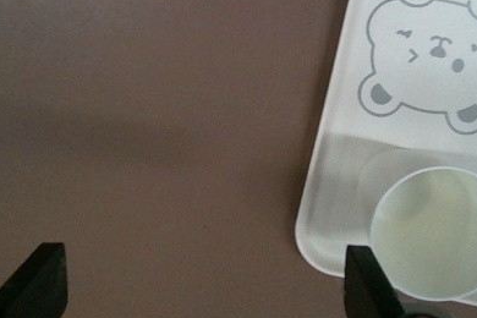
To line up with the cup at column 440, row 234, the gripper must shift right.
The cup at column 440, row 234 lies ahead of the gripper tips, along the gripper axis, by 17 centimeters.
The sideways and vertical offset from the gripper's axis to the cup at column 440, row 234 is 16 centimeters to the right and 6 centimeters down.
